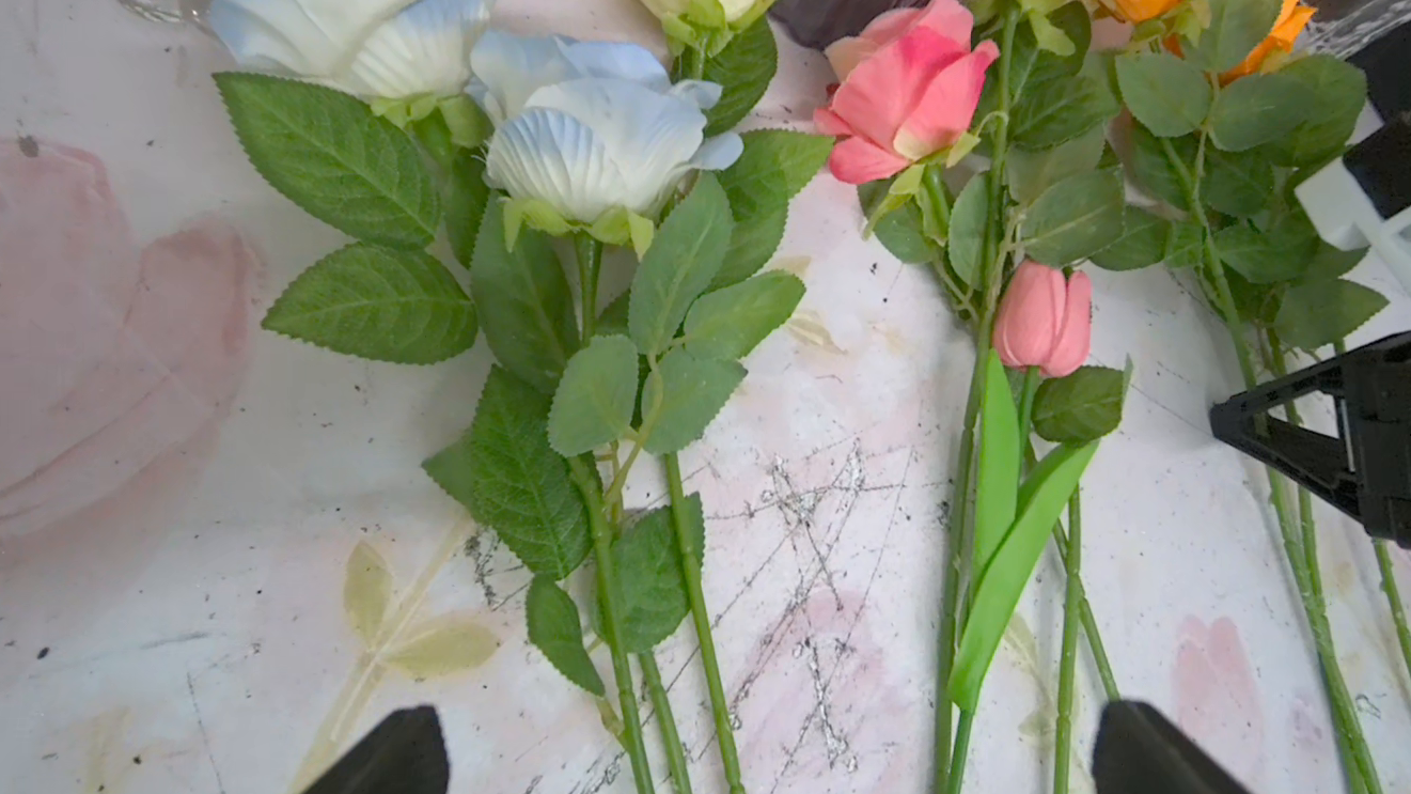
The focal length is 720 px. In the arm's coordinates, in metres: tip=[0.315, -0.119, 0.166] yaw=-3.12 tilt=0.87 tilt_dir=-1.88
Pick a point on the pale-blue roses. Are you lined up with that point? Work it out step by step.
Pale-blue roses: at (534, 103)
Spot straight below the gripper: (608, 675)
Offset right in the image ≈ -0.039 m
Offset up in the image ≈ 0.141 m
Image right, in the arm's axes = (cos(yaw), sin(yaw)) = (cos(-3.12), sin(-3.12)) = (-1.000, -0.022)
Image up, in the arm's axes = (-sin(yaw), cos(yaw)) = (0.022, -1.000)
Move = offset right × image right + offset up × image up = -0.039 × (-1.000, -0.022) + 0.141 × (0.022, -1.000) = (0.042, -0.140) m
Target = tip + move = (0.315, -0.119) + (0.042, -0.140) = (0.357, -0.259) m
Distance to move = √(0.042² + (-0.140)²) = 0.146 m
Lined up (within 0.02 m)? 0.146 ≥ 0.02, so no
